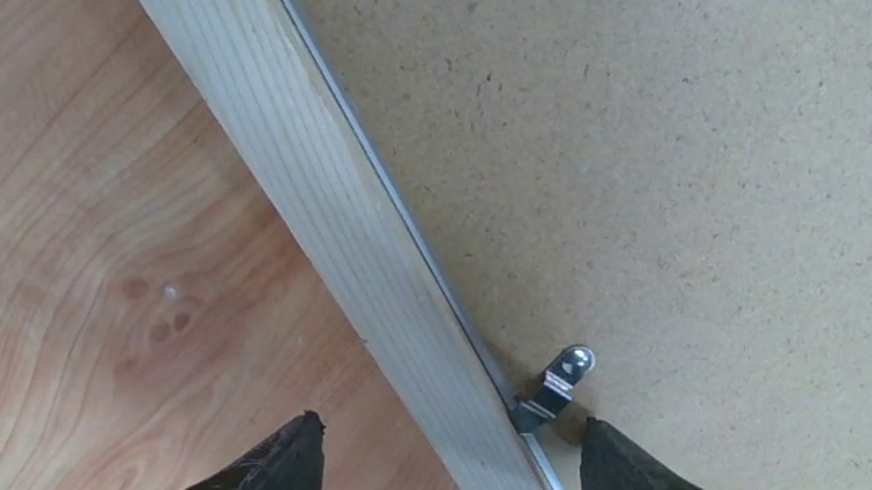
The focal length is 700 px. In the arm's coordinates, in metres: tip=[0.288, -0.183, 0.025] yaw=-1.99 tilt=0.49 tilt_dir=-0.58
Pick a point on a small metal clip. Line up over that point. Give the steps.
Small metal clip: pixel (536, 409)
Where the gripper would land: (449, 432)
Error right in the image ≈ 0.019 m
Error up in the image ≈ 0.004 m
Image right, in the arm's axes = (cos(yaw), sin(yaw)) = (cos(-1.99), sin(-1.99)) = (-0.407, -0.913)
Image up, in the arm's axes = (-sin(yaw), cos(yaw)) = (0.913, -0.407)
Move = error right × image right + error up × image up = 0.019 × (-0.407, -0.913) + 0.004 × (0.913, -0.407) = (-0.004, -0.019) m
New position = tip + move = (0.288, -0.183) + (-0.004, -0.019) = (0.284, -0.202) m
Length of the move = √((-0.004)² + (-0.019)²) = 0.019 m
Lined up to begin with (within 0.02 m)? 0.019 < 0.02, so yes
